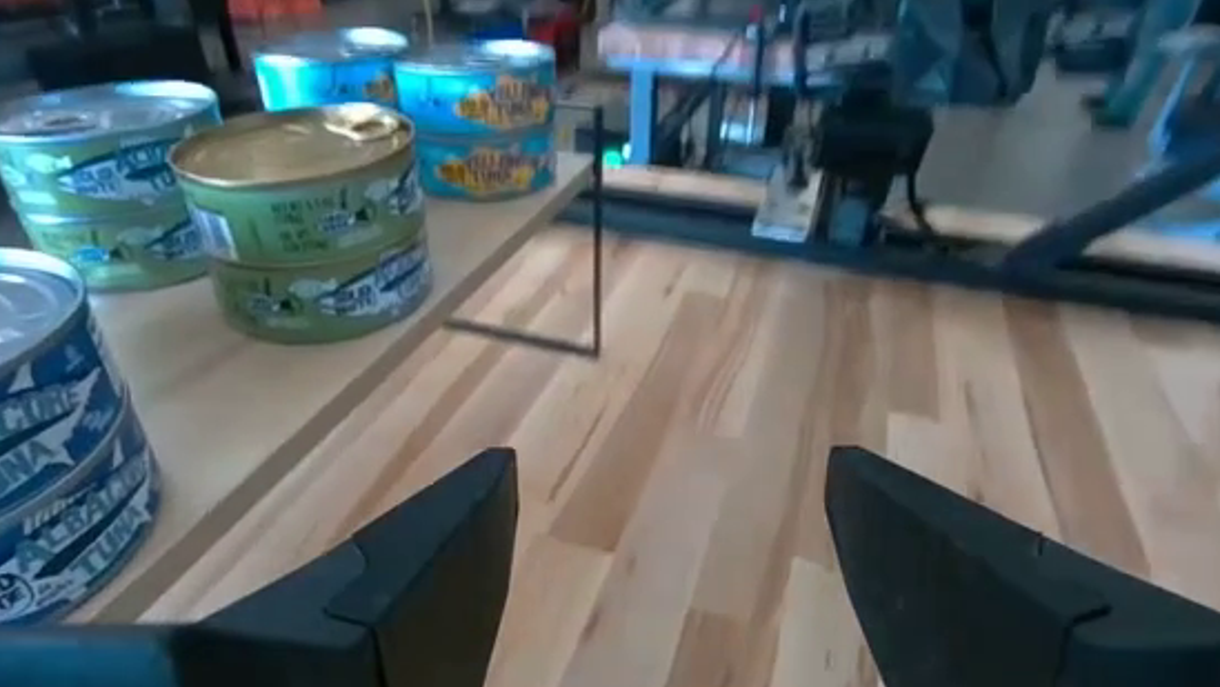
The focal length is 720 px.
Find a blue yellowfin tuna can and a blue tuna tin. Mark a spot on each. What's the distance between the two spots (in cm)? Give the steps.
Blue yellowfin tuna can: pixel (501, 165), depth ≈ 37.1 cm
Blue tuna tin: pixel (323, 70), depth ≈ 36.8 cm
Gap across the image ≈ 10.3 cm
Depth gap = 37.1 - 36.8 = 0.3 cm
Distance = √(gap across the image² + depth gap²) = √(10.3² + 0.3²) = 10.3 cm
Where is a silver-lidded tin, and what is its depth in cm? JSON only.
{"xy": [12, 383], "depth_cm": 14.3}
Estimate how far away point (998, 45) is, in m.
0.366
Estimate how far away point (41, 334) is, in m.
0.151
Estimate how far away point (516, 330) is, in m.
0.550
